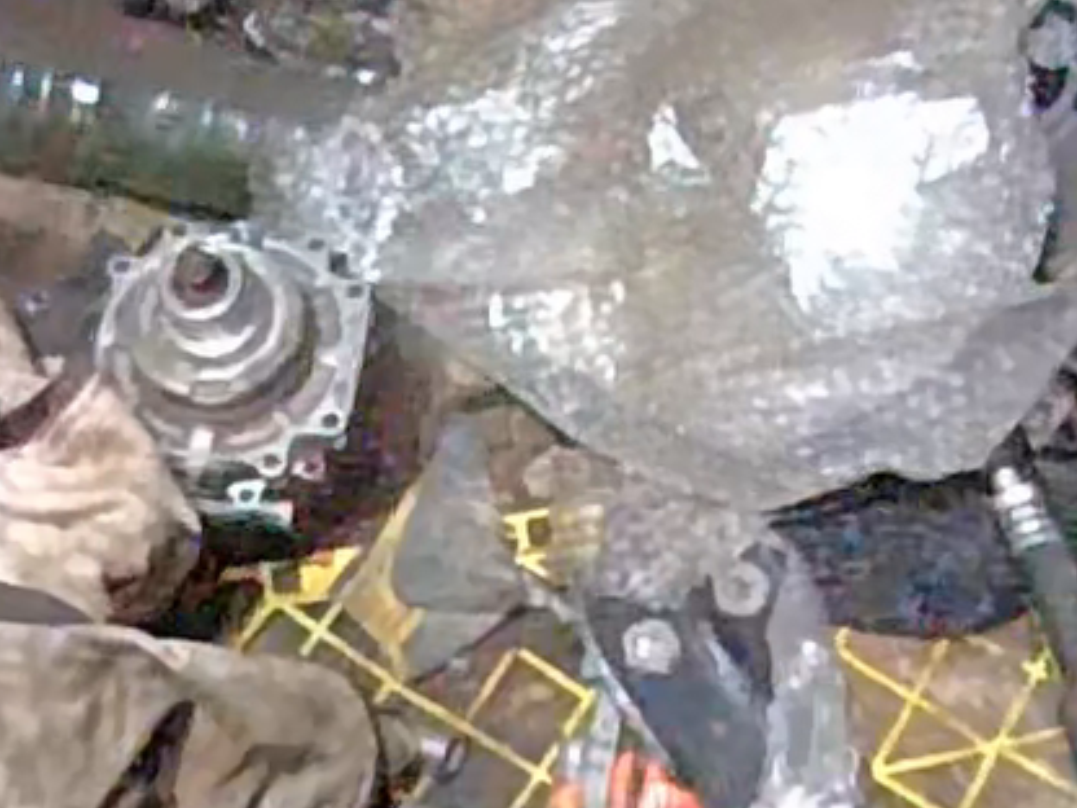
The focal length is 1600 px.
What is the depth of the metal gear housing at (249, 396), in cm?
69.3
